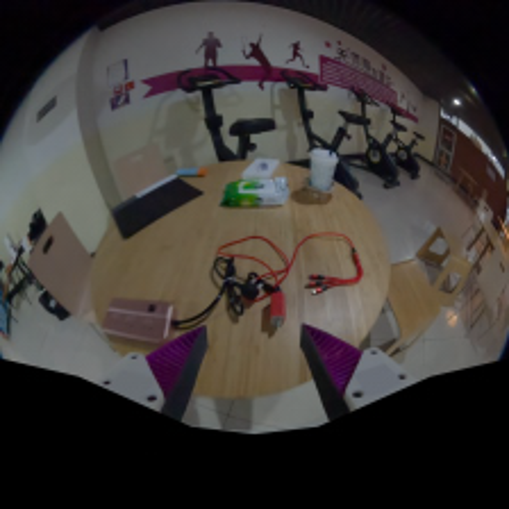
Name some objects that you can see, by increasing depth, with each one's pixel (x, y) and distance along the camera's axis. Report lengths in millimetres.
- pink power bank: [144, 321]; 309 mm
- black cable: [230, 287]; 382 mm
- red charging cable: [319, 282]; 394 mm
- clear plastic cup: [323, 162]; 523 mm
- green wet wipes pack: [251, 192]; 582 mm
- black folder: [142, 210]; 604 mm
- wooden chair: [414, 305]; 664 mm
- white card: [260, 169]; 725 mm
- wooden chair: [135, 171]; 1141 mm
- black exercise bike: [376, 157]; 2431 mm
- black exercise bike: [403, 153]; 2810 mm

